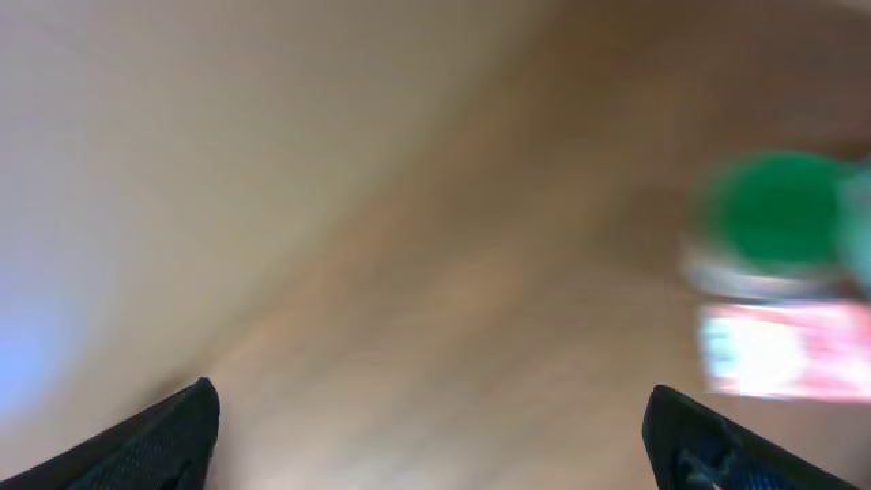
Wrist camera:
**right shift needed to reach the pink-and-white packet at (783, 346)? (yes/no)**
Yes

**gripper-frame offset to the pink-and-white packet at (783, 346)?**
22.0 centimetres to the right / 10.2 centimetres down / 15.3 centimetres forward

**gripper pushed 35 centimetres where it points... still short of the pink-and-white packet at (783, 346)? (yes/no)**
No

